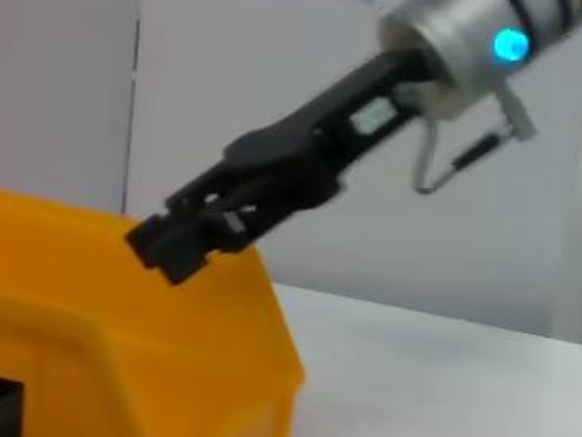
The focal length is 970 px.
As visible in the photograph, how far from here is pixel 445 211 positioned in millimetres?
851

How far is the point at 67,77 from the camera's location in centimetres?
79.1

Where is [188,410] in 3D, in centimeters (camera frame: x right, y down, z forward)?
(-5.2, 9.9, 50.7)

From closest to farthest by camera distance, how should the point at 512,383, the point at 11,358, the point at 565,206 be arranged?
the point at 11,358, the point at 512,383, the point at 565,206

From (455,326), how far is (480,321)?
0.069 metres

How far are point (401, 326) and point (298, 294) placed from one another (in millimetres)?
102

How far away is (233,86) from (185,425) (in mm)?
433

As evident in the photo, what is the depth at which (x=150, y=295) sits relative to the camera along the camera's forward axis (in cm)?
51.5

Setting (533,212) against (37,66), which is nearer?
(37,66)

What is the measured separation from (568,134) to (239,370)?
43.4 cm

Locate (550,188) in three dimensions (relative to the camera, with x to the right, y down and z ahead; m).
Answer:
(0.223, -0.025, 0.825)

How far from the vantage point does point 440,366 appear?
2.325 ft

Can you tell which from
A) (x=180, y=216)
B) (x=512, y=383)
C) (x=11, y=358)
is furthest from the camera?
(x=512, y=383)

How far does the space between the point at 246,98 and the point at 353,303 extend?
0.209 meters

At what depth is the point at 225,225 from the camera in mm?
448

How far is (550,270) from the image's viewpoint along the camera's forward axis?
2.756 feet

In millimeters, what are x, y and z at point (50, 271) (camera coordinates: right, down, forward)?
(-130, 29, 536)

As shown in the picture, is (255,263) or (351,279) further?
(351,279)

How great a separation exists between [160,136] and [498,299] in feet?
1.120

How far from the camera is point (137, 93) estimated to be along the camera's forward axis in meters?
0.900

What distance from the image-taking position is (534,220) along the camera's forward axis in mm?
834

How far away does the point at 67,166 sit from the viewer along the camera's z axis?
2.670 feet

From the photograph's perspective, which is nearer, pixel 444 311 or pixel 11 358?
pixel 11 358
